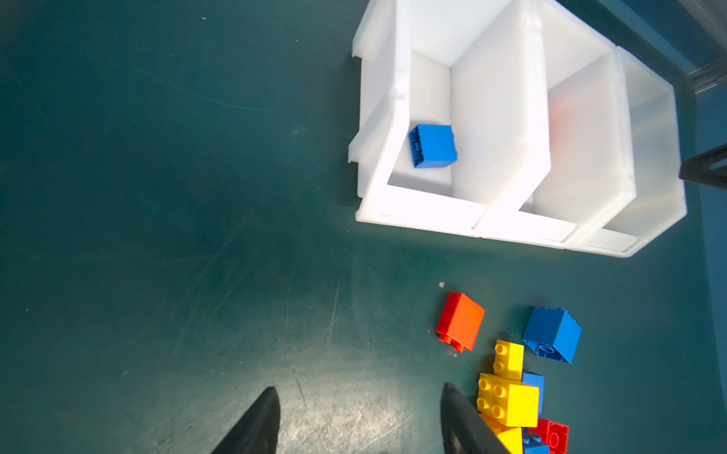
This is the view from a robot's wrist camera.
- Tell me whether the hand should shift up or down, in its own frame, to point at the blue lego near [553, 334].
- To aim directly at the blue lego near [553, 334], the end effector must shift, in its own frame, down.
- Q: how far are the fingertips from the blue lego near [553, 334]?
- 24.7 centimeters away.
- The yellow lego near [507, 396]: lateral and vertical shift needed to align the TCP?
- I'd say 12.7 centimeters to the right and 11.8 centimeters down.
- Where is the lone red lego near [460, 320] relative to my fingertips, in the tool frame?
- In the gripper frame, the offset from the fingertips to the lone red lego near [460, 320] is 9.0 centimeters to the right, 6.9 centimeters down and 10.7 centimeters forward.
